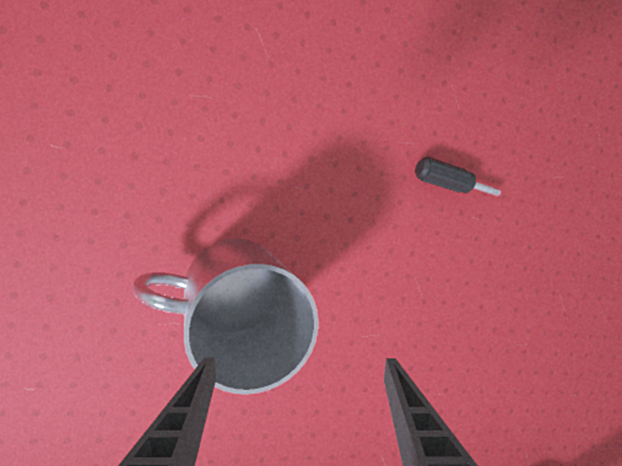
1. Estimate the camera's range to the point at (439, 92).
~15.8in
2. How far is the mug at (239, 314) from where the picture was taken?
~14.6in
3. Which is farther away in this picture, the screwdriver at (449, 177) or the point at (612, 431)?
the point at (612, 431)
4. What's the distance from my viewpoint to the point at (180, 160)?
~13.5in
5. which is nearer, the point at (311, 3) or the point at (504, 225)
the point at (311, 3)
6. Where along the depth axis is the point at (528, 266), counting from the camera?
~18.2in
